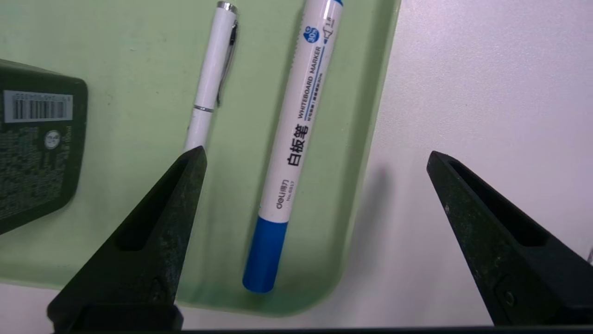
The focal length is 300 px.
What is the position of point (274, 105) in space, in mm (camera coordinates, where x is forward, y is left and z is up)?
(143, 11, 30)

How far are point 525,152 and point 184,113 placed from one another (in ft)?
0.568

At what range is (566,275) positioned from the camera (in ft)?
0.218

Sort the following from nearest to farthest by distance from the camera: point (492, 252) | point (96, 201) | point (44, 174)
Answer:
point (492, 252)
point (44, 174)
point (96, 201)

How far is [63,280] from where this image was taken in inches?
6.08

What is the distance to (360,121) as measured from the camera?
142 millimetres

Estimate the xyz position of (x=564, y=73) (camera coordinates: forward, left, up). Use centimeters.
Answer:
(14.5, -13.2, 4.7)

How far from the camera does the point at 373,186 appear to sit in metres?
0.154

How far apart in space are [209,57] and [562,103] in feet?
0.569

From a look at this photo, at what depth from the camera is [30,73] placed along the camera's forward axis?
10.7 cm

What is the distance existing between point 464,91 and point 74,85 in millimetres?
181

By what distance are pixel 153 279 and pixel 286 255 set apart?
92mm

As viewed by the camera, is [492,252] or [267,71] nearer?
[492,252]

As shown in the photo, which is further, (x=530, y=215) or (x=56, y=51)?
(x=530, y=215)

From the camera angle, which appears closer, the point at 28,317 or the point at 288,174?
the point at 288,174

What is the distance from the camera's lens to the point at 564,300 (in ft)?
0.201

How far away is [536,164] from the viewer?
15.4cm

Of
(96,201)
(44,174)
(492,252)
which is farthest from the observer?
(96,201)

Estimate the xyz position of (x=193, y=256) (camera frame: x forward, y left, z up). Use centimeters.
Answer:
(15.5, 5.4, -4.5)

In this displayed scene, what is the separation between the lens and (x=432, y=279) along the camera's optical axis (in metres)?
0.164

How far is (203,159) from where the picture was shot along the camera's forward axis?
0.118 metres

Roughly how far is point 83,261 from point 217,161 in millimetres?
90

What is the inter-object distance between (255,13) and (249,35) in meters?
0.010
